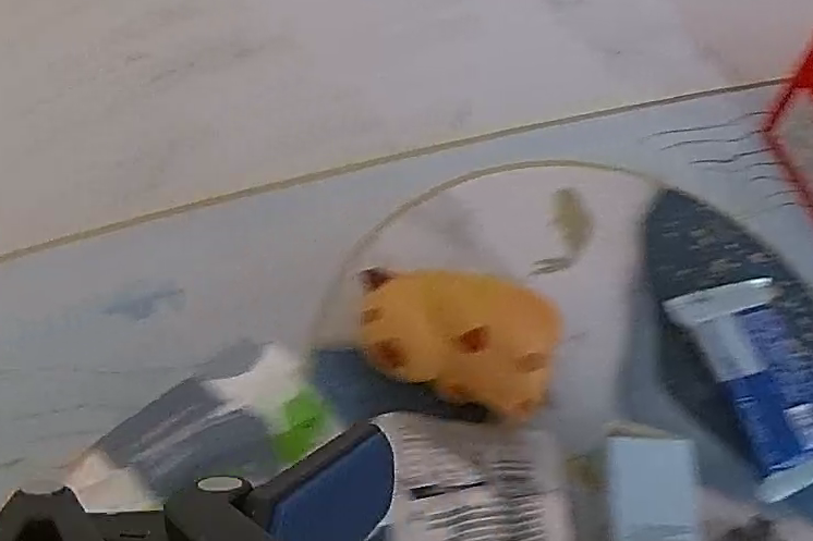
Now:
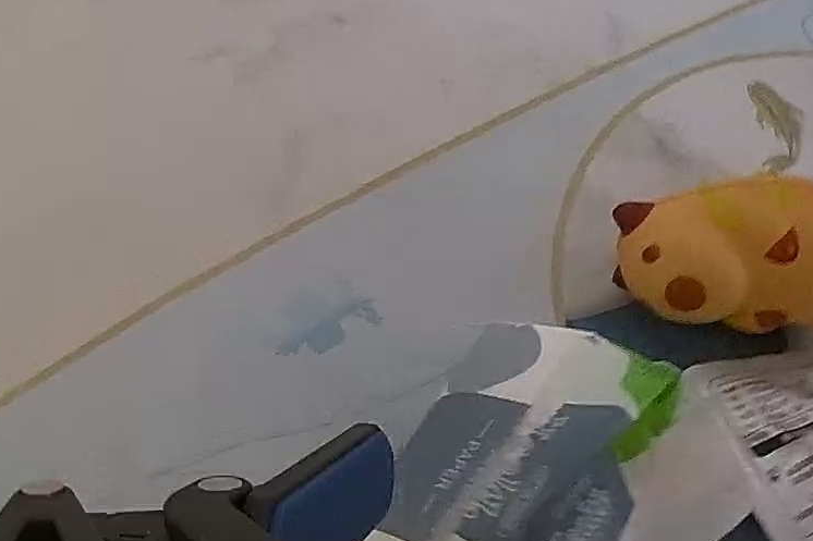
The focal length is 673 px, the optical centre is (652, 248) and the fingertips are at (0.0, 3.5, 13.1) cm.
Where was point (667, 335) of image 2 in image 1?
[374, 382]
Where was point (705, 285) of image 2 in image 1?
[408, 351]
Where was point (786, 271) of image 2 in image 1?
[468, 358]
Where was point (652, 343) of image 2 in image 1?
[353, 384]
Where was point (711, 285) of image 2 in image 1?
[412, 352]
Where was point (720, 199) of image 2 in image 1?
[443, 286]
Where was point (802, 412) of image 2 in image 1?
[459, 474]
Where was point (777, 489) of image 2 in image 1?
[414, 528]
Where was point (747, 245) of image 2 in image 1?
[440, 328]
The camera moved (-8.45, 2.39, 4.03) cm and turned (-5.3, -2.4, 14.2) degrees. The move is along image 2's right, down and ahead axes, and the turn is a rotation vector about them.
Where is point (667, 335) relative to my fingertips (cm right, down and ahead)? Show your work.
In image 1: (374, 382)
Lens distortion: too large to triangulate
Estimated depth: about 21.0 cm
Right of the camera = (x - centre x) * depth / focal length = (667 - 652) * 21.0 / 673 = 0.5 cm
Down from the camera = (y - centre y) * depth / focal length = (335 - 248) * 21.0 / 673 = 2.7 cm
Offset = (right, down, depth) - fingertips = (0.5, 2.7, 21.0) - (0.0, 3.5, 13.1) = (0.5, -0.8, 7.9) cm
Between the fingers? no
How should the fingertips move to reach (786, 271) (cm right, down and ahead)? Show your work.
In image 1: (468, 358)
Lens distortion: small
With the camera's turn undone = (468, 358) rotated by (5.3, 2.4, -14.2) degrees = (524, 332)
Parallax in x = 524 - 786 = -262 px
Pixels from centre = 524 - 652 = -128 px
Depth = (focal length * move right - pixels from centre * move ahead) / parallax = (673 * (-8.45) - (-128) * 4.03) / (-262) = (-5686.85 - (-515.84)) / (-262) = -5171.01 / (-262) = 19.7 cm
Right of the camera = (x - centre x) * depth / focal length = (786 - 652) * 19.7 / 673 = 3.9 cm
Down from the camera = (y - centre y) * depth / focal length = (271 - 248) * 19.7 / 673 = 0.7 cm
Offset = (right, down, depth) - fingertips = (3.9, 0.7, 19.7) - (0.0, 3.5, 13.1) = (3.9, -2.8, 6.6) cm
Between the fingers? no
